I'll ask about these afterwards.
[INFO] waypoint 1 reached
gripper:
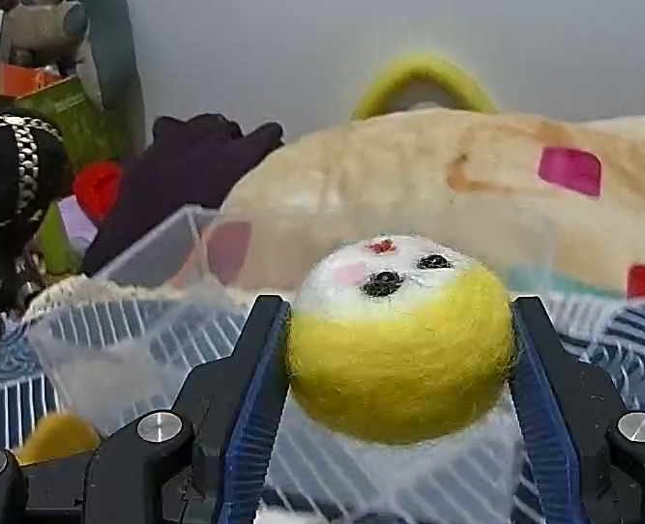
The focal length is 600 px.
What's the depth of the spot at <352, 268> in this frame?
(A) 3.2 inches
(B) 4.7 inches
(B) 4.7 inches
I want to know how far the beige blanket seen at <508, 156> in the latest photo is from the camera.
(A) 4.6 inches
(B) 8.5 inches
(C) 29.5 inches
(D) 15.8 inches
(C) 29.5 inches
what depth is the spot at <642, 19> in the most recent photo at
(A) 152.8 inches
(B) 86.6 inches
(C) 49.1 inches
(C) 49.1 inches
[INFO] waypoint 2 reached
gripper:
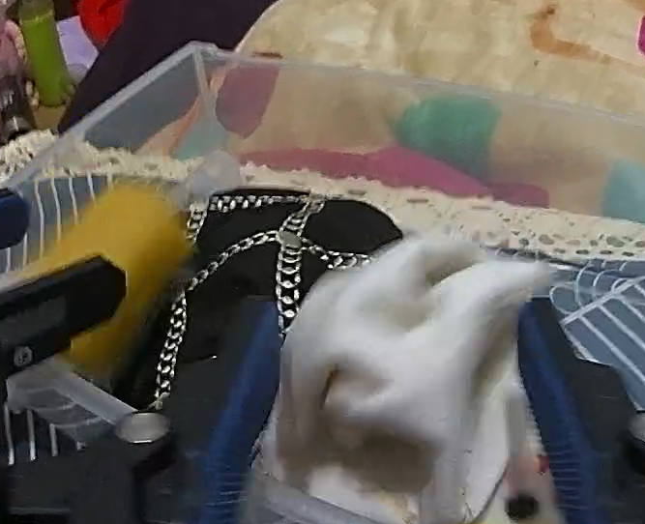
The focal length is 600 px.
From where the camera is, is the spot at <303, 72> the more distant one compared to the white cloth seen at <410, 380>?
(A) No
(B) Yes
(B) Yes
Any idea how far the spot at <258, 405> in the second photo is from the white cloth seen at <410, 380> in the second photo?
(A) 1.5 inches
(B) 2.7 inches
(A) 1.5 inches
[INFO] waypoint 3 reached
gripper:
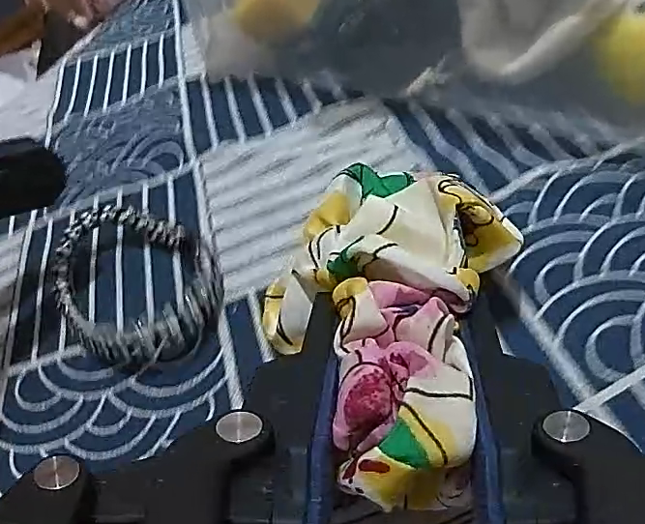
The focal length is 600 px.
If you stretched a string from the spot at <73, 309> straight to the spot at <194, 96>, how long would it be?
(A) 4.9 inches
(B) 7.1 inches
(A) 4.9 inches
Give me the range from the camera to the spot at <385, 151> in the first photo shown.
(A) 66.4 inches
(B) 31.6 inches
(B) 31.6 inches
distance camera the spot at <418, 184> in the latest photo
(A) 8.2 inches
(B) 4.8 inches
(B) 4.8 inches
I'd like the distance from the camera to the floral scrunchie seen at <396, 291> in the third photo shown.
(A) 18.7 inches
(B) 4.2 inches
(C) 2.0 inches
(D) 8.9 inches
(B) 4.2 inches
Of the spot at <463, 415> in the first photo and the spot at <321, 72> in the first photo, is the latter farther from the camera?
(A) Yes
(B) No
(A) Yes
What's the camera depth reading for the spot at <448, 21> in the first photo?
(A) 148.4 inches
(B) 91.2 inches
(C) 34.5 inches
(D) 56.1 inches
(D) 56.1 inches
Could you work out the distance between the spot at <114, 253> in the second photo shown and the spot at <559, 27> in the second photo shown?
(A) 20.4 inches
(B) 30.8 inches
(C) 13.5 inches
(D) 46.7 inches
(A) 20.4 inches
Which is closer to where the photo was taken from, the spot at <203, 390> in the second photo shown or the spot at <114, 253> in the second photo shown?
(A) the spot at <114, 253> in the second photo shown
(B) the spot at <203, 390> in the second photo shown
(B) the spot at <203, 390> in the second photo shown
